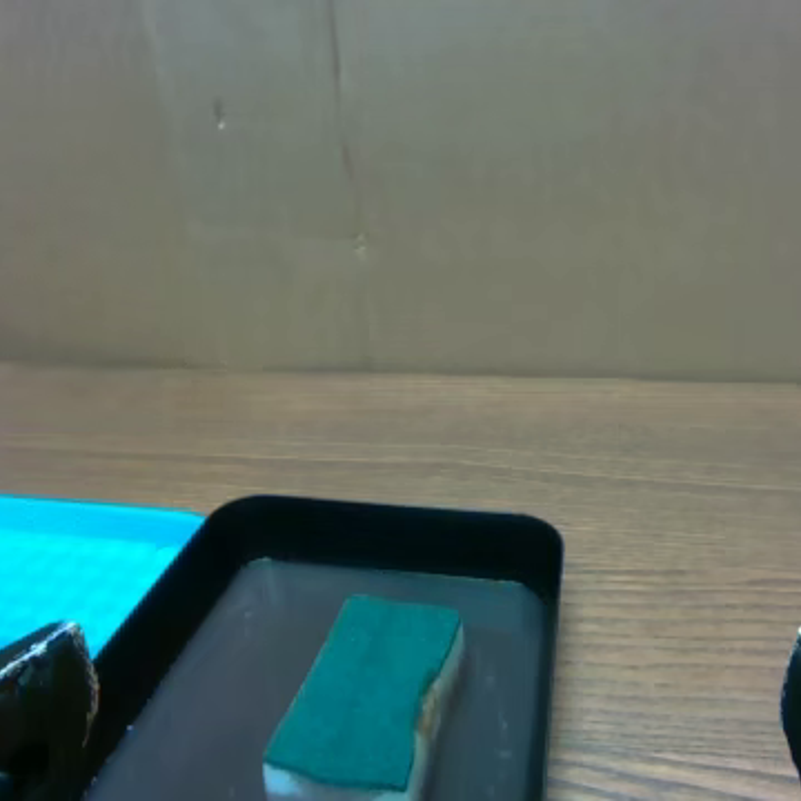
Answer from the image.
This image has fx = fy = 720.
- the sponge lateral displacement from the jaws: Left: 3.0cm.
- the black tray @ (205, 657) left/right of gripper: Left.
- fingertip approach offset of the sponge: 11.7cm.
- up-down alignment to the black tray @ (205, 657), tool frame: Down: 18.6cm.
